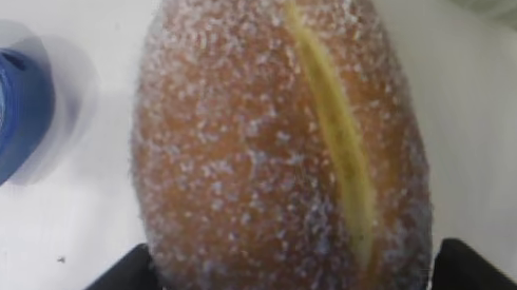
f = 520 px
How far off is the bread near column 278, row 157 from the hand's fingertips?
Options: 0.015 meters | 0.010 meters | 0.024 meters | 0.036 meters
-> 0.036 meters
